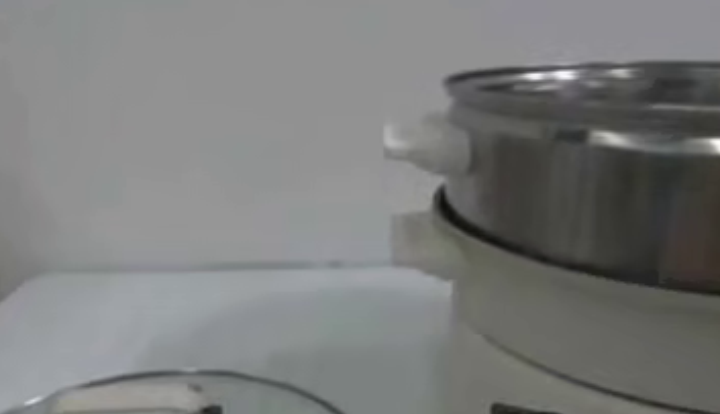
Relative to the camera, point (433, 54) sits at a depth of 67.8 cm.
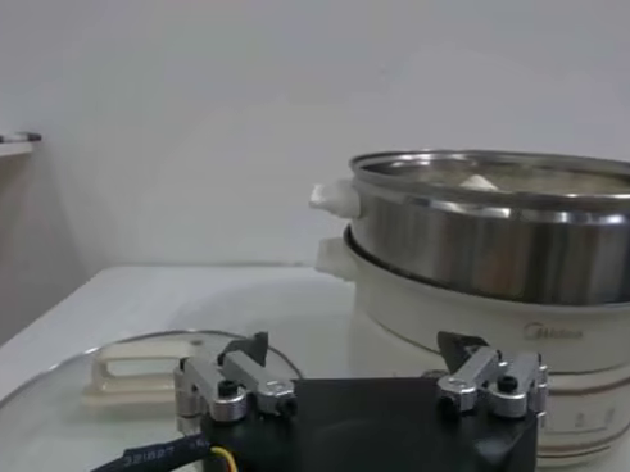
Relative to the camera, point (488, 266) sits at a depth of 27.3 cm.
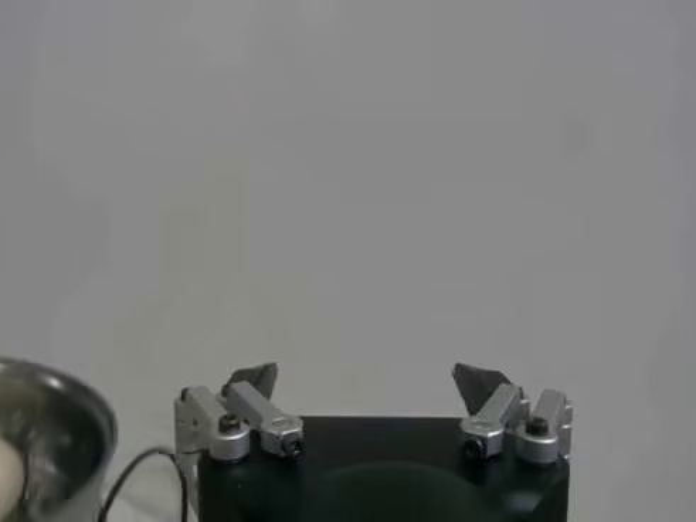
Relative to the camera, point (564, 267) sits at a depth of 37.0 cm.
